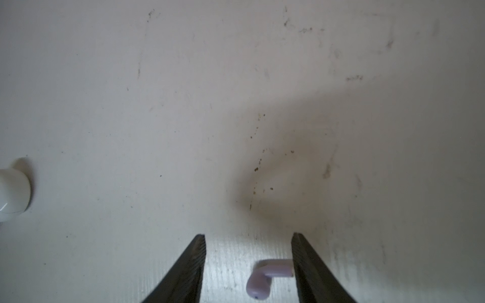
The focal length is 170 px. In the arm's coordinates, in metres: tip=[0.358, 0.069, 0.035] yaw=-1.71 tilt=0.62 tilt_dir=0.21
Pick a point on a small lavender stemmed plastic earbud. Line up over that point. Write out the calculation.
Small lavender stemmed plastic earbud: at (258, 286)
Where the gripper would land: (255, 227)
Offset right in the picture ≈ 0.003 m
Offset up in the picture ≈ -0.035 m
Picture right, in the arm's axes = (cos(yaw), sin(yaw)) = (cos(-1.71), sin(-1.71)) = (-0.139, -0.990)
Picture up, in the arm's axes = (-sin(yaw), cos(yaw)) = (0.990, -0.139)
Move = offset right × picture right + offset up × picture up = 0.003 × (-0.139, -0.990) + (-0.035) × (0.990, -0.139) = (-0.035, 0.002) m
New position = tip + move = (0.358, 0.069) + (-0.035, 0.002) = (0.323, 0.071) m
Distance to move = √((-0.035)² + 0.002²) = 0.035 m
Lined up before the move (within 0.02 m)? 0.035 ≥ 0.02, so no
